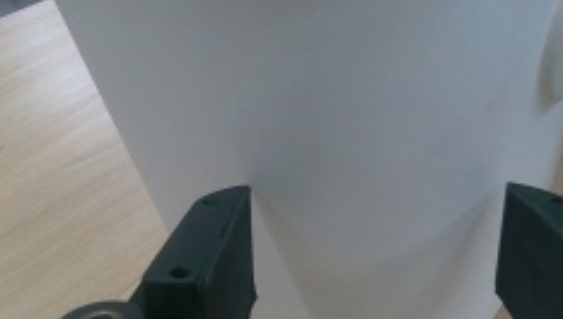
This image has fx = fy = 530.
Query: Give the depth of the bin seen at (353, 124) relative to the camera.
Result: about 95 mm
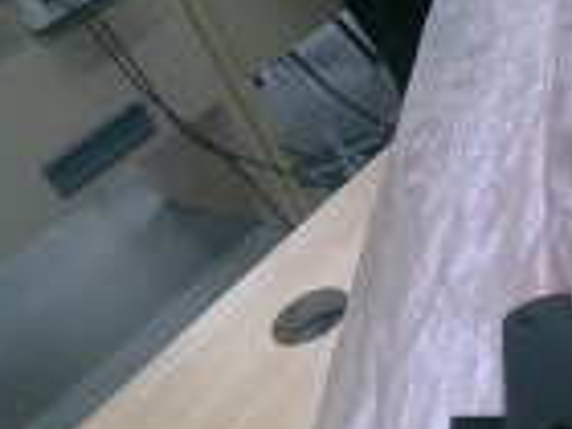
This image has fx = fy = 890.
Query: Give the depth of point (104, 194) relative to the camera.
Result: about 2551 mm
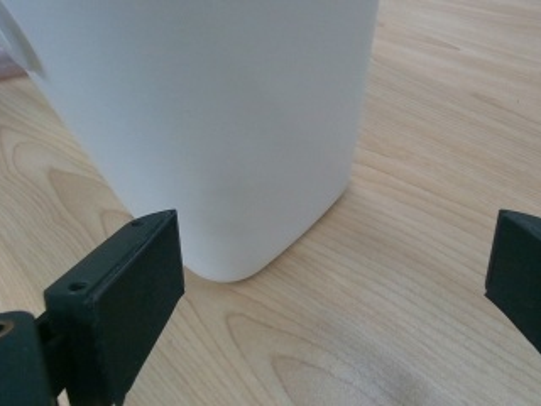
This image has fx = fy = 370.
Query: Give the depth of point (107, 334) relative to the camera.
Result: about 66 mm
